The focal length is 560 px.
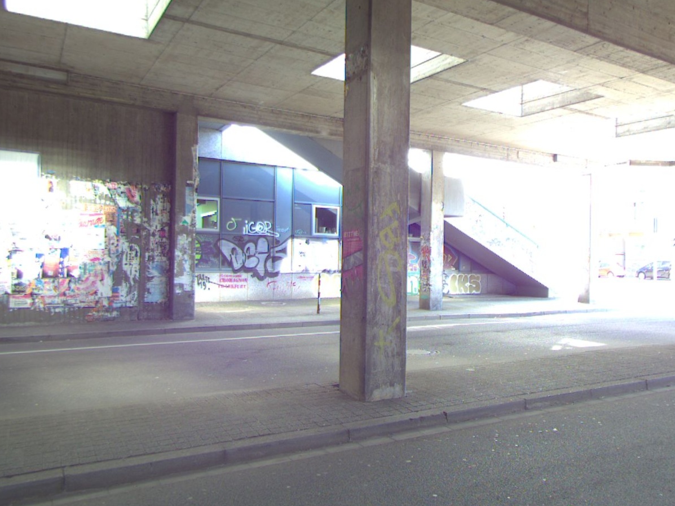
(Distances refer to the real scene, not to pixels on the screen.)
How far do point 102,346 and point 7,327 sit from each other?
2974 mm

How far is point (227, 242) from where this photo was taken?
16782 millimetres

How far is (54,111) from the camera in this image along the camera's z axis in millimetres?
11517

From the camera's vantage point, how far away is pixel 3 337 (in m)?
9.99

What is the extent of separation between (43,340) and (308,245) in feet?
31.1

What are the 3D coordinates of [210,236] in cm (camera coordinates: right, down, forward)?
(-373, -47, 1654)

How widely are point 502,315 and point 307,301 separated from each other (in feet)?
18.3

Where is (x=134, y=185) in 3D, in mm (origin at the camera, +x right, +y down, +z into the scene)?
(-4356, -1392, 12204)

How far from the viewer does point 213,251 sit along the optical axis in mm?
16555

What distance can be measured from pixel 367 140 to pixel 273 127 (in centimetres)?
927

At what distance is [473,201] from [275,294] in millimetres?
8831

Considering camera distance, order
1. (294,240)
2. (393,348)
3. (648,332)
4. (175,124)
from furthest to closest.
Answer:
(294,240)
(175,124)
(648,332)
(393,348)

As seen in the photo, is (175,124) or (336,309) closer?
(336,309)

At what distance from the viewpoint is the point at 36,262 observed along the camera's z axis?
11.3 m

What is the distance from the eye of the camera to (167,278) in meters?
12.5

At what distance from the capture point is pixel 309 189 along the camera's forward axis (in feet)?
58.9

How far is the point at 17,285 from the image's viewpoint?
11.2 m

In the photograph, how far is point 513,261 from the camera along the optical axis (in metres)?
20.0

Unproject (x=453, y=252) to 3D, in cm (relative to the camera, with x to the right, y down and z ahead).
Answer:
(443, -3, 2093)

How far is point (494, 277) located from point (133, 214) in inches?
576

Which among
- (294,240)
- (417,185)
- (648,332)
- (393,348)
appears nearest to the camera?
(393,348)

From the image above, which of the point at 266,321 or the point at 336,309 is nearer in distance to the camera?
the point at 336,309

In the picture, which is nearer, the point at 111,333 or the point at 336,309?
the point at 336,309
